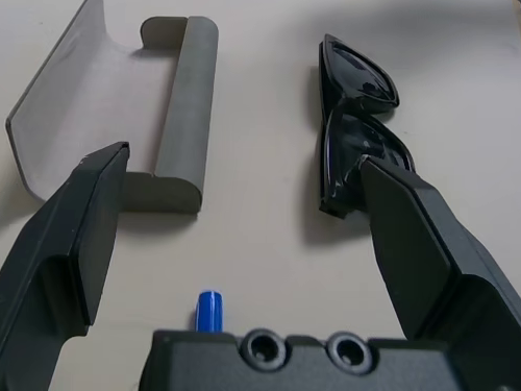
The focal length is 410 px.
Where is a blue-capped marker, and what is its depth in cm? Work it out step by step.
Position in the image: (211, 302)
Endpoints: (196, 311), (222, 311)
Span in the image = 222 - 196 = 26 px
Physical span ≈ 1.0 cm
Distance from the camera = focal length × physical span / span in the image = 410 × 1.0 / 26 = 15.8 cm
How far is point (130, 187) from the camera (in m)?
0.194
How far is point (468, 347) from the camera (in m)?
0.078
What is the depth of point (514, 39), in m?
0.320
